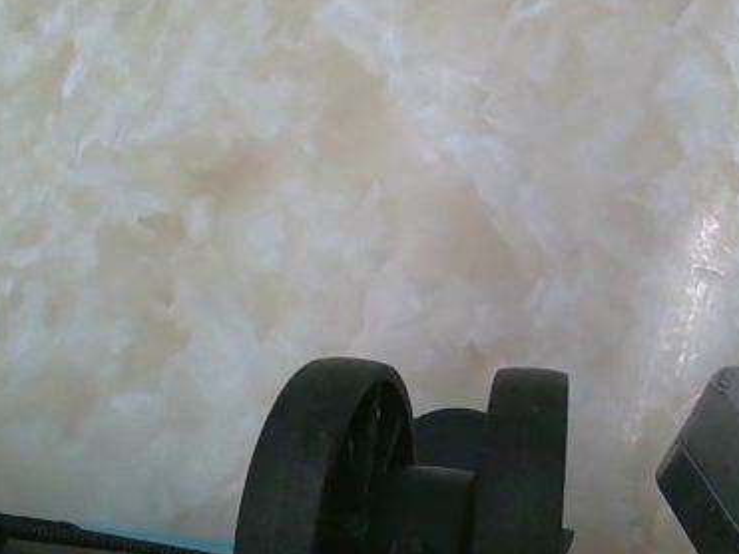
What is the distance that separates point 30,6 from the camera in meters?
0.388

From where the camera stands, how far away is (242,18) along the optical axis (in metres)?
0.357

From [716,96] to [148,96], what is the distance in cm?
23.7

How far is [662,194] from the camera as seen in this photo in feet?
0.949

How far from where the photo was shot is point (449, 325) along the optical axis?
298 mm

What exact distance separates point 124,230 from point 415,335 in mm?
135

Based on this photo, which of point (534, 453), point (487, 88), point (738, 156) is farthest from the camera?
point (487, 88)

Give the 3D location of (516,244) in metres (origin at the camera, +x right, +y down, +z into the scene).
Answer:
(0.057, -0.012, 0.299)

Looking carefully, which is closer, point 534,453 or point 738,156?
point 534,453

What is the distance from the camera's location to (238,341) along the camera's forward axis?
1.044ft

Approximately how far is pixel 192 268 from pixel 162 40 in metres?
0.107

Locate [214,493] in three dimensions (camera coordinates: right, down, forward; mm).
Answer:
(-60, 84, 304)

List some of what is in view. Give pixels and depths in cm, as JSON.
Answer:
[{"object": "black wheel", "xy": [407, 533], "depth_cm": 11.1}]

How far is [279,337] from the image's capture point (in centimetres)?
31.4

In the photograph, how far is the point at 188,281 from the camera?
331 millimetres

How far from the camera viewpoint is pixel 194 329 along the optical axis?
325 mm

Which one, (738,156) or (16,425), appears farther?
(16,425)

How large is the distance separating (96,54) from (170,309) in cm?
12.6
